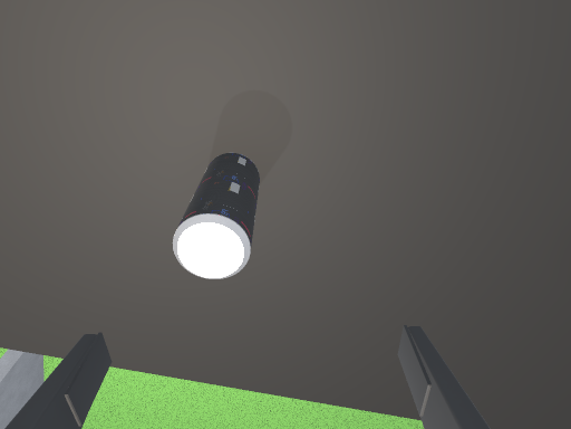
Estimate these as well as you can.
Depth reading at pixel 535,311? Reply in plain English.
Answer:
I'd say 45.3 cm.
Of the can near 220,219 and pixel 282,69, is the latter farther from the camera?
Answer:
Yep.
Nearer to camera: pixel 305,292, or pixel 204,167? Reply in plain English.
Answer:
Pixel 204,167 is the nearer one.
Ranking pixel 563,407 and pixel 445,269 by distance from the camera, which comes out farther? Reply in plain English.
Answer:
Pixel 563,407, I'd say.
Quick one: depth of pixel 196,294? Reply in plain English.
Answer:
About 43.5 cm.
